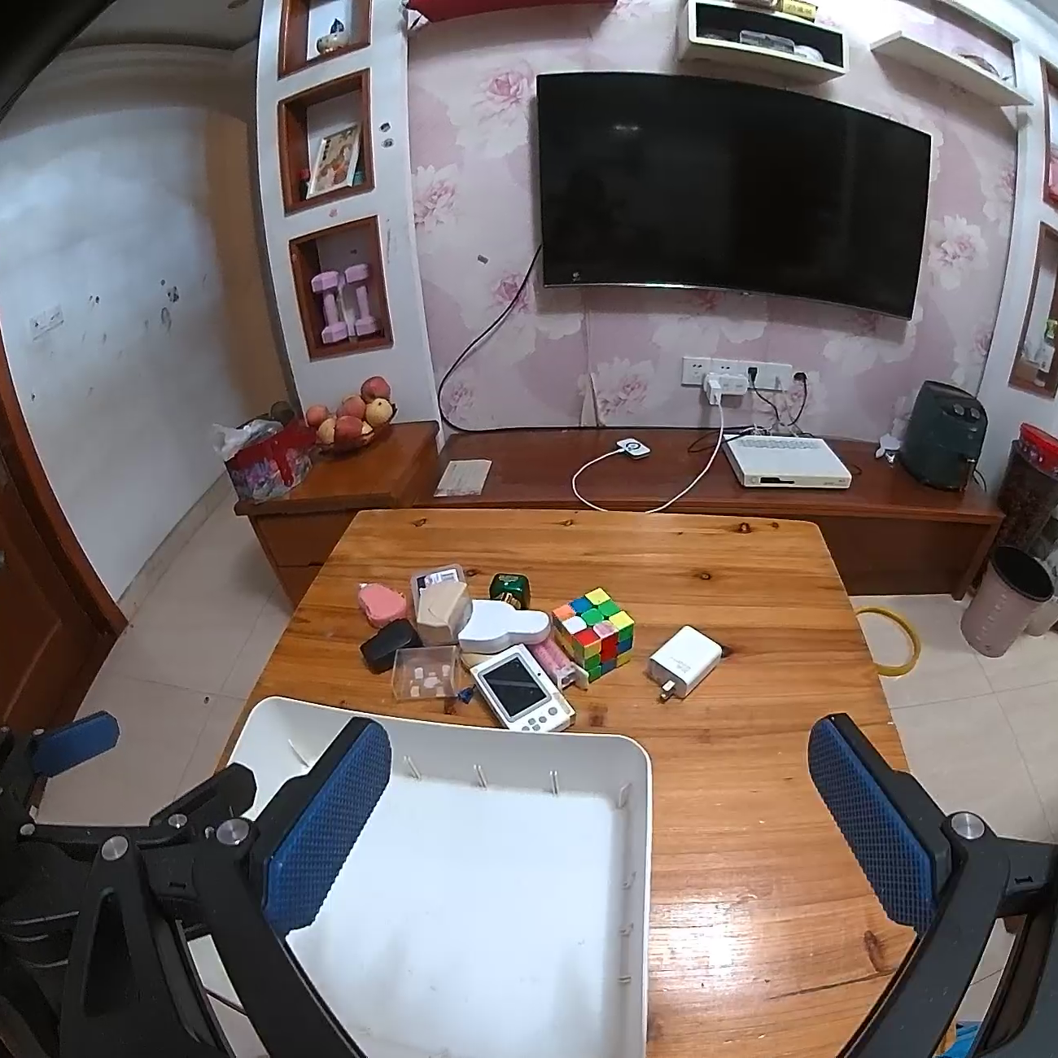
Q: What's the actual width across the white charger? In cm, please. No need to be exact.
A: 6
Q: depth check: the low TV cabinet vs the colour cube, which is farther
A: low TV cabinet
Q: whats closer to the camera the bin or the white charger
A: white charger
